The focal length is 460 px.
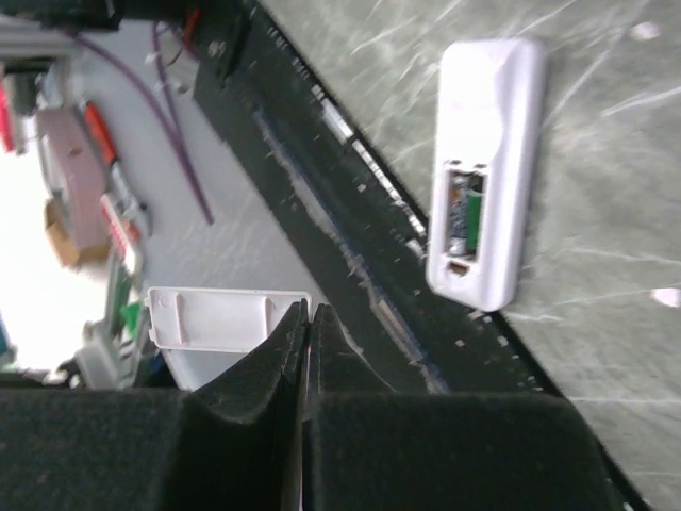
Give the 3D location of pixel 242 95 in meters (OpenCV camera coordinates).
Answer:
(-0.082, -0.134, 0.382)

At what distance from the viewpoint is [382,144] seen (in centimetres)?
28.9

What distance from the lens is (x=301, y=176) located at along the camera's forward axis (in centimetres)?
35.2

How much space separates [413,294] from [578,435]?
0.272 m

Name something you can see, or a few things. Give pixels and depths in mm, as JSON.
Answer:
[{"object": "white cover", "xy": [217, 317], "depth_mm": 154}]

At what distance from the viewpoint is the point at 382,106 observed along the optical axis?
28.1cm

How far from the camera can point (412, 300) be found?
304 millimetres

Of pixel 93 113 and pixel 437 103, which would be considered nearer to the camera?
pixel 437 103

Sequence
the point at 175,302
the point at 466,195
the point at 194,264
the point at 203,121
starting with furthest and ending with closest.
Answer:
1. the point at 194,264
2. the point at 203,121
3. the point at 466,195
4. the point at 175,302

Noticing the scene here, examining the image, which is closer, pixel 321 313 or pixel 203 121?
pixel 321 313

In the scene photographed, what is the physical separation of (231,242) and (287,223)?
0.362ft

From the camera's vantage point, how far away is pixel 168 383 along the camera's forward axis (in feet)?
2.908

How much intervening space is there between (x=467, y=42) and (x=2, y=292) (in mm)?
2935

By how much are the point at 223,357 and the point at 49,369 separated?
22.12 inches

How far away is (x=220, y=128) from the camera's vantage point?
0.421 metres

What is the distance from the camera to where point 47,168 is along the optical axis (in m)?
0.795

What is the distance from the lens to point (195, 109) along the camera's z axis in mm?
450

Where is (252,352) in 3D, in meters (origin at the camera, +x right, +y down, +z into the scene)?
(-0.018, 0.020, 0.096)
